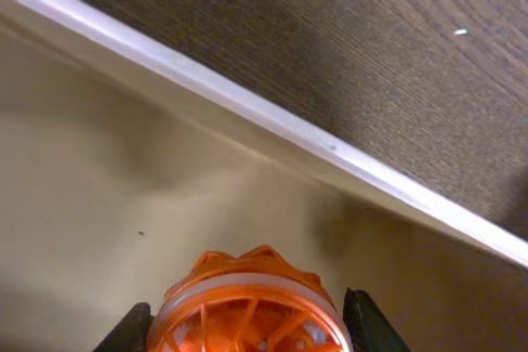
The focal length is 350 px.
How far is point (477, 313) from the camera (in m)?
0.19
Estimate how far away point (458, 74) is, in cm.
16.5
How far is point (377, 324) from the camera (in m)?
0.07
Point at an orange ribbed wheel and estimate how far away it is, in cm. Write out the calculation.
Position in the image: (249, 329)
Edges: (156, 317), (340, 317)
Span in the image = 340 − 156 = 184 px
Physical span ≈ 4.2 cm
Depth = focal length × physical span ÷ span in the image = 350 × 4.2 ÷ 184 = 8.0 cm
